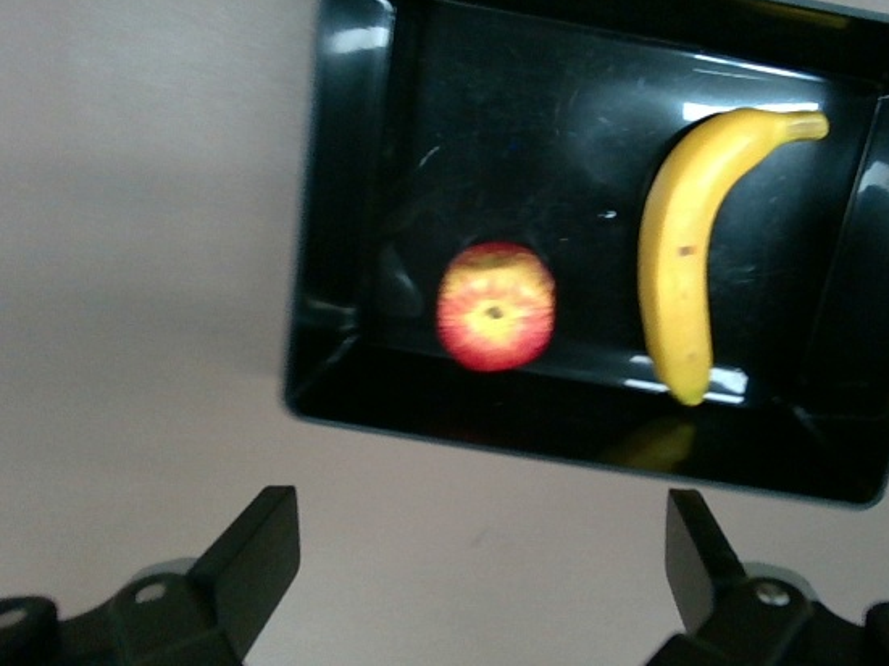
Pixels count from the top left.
Which way in the image should the apple at (496,294) be dragged so it ends up nearer the banana at (730,142), right or left? Answer: right
If image x increased to the left instead, would the x of the banana at (730,142) minus the x of the apple at (496,294) be positive or negative? Answer: negative
If the photo were a map with north at the top, would the banana at (730,142) be north of the apple at (496,294)? Answer: yes
